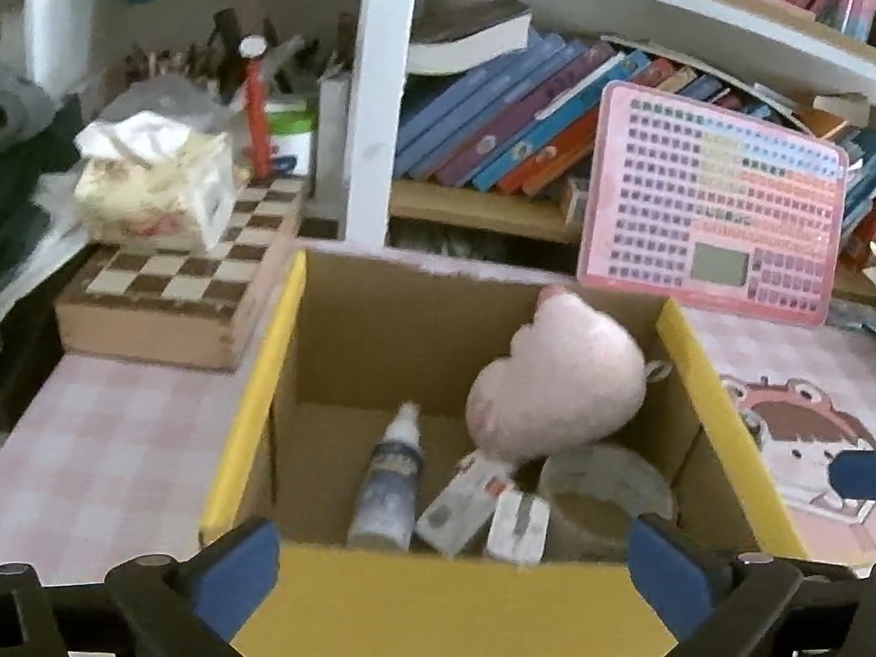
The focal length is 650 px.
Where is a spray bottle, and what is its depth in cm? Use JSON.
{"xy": [390, 478], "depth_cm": 35.5}
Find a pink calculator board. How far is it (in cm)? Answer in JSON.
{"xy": [716, 204], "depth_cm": 63.6}
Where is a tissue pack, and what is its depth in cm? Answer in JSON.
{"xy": [155, 191], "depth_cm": 44.2}
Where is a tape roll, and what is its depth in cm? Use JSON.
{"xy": [607, 491], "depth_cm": 40.0}
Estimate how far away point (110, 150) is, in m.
0.444
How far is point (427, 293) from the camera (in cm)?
39.4
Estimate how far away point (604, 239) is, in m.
0.634
